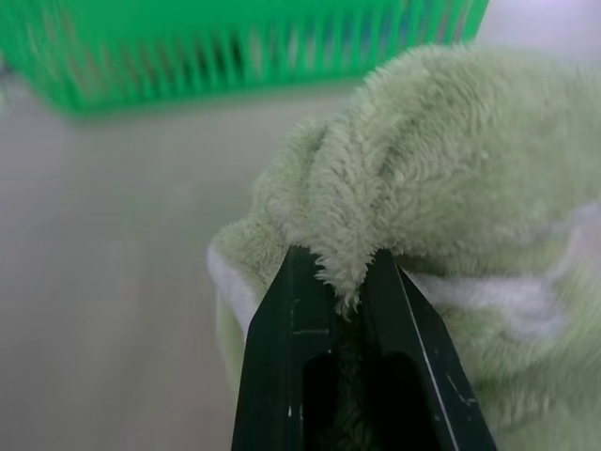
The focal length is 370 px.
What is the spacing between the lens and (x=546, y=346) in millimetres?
79

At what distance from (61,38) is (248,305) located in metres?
0.178

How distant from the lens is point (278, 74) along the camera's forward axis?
0.200 meters

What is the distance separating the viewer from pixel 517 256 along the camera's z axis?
8.2cm

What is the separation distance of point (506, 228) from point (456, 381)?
0.038m

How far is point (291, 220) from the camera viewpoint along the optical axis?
0.080 meters

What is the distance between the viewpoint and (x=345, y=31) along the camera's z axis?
18.4 cm

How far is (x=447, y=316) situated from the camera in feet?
0.256

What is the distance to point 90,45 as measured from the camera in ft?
0.595

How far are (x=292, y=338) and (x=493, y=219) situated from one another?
0.164ft

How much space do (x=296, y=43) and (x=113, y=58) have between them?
9.4 centimetres

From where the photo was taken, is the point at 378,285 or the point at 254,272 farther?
the point at 254,272

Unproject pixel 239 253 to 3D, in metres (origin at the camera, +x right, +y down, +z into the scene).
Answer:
(-0.016, 0.007, 0.096)

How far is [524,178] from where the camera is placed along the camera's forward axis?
79 mm

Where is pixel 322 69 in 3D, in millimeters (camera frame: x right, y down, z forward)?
(12, -85, 199)

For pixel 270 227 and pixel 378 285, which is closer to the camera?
pixel 378 285

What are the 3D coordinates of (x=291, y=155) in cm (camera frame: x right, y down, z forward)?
(-0.2, -1.7, 8.9)

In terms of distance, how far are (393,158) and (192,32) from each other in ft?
0.488

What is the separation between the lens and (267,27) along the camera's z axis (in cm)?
17.9

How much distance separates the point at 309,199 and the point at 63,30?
17.6 centimetres
